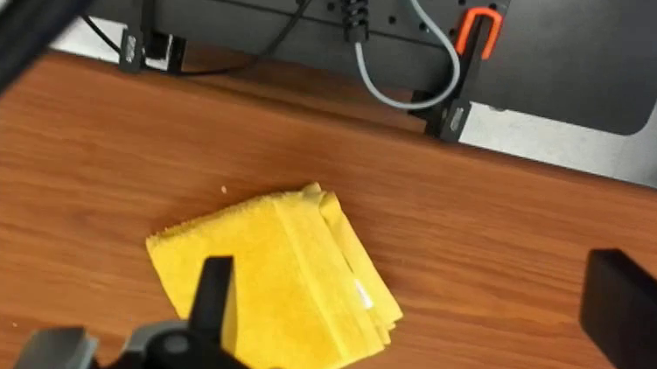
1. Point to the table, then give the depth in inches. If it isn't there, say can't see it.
(x=484, y=238), 22 inches
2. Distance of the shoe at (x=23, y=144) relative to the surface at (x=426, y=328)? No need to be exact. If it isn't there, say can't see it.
can't see it
